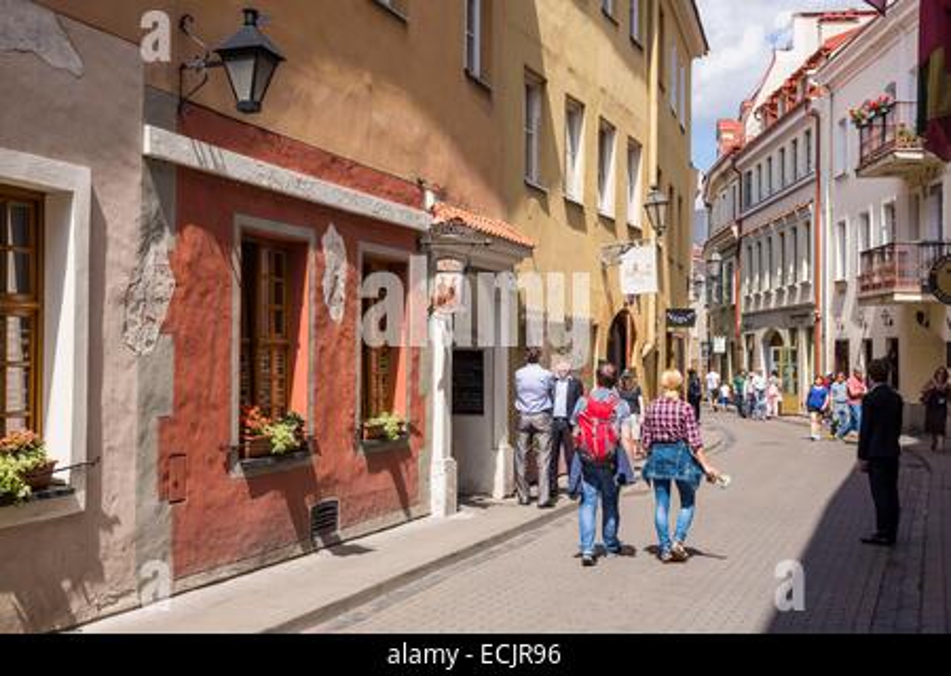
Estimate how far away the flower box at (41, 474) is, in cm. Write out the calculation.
Edge pixels: (54, 461), (31, 492)
Actual size ~ 22.4 cm
Size in the image = sqrt((54 - 31)**2 + (492 - 461)**2) = 39 px
Focal length ~ 1180 px
Distance = focal length * actual size / size in the image = 1180 * 22.4 / 39 = 677.7 cm
